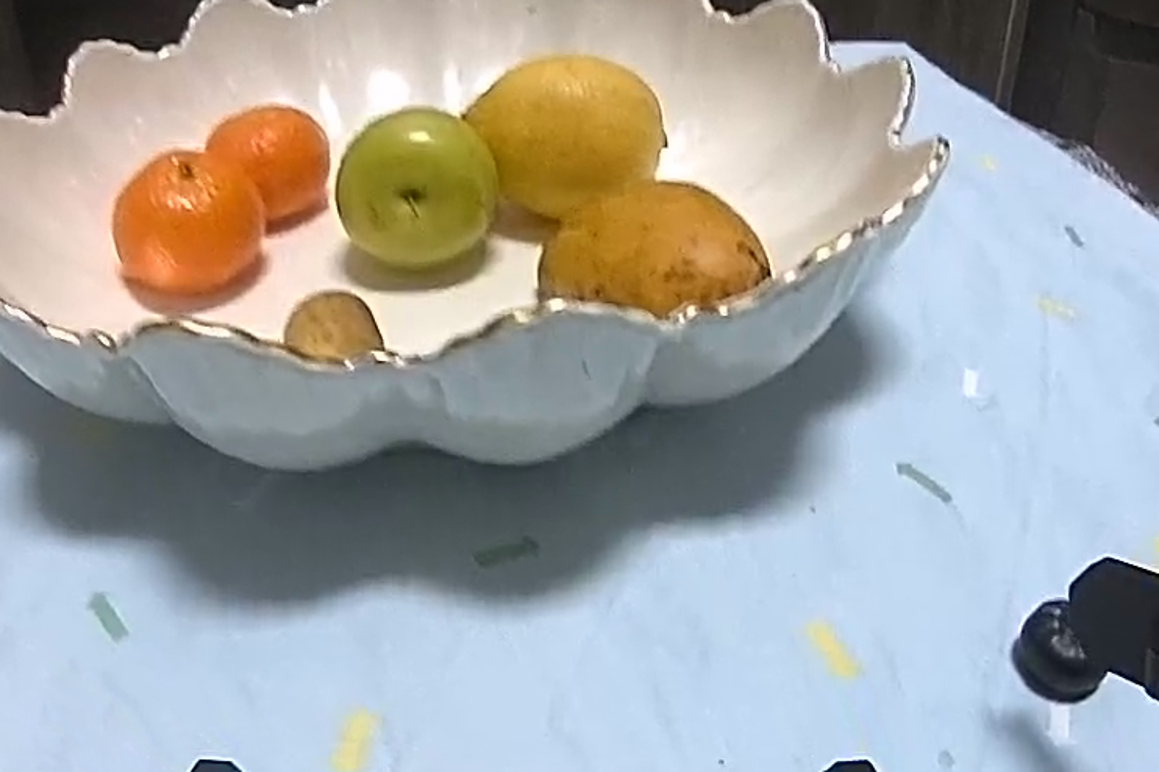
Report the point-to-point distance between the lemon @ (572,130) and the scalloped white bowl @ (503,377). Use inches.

About 5.4 inches

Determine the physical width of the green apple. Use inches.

About 1.8 inches

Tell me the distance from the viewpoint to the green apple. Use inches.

About 10.1 inches

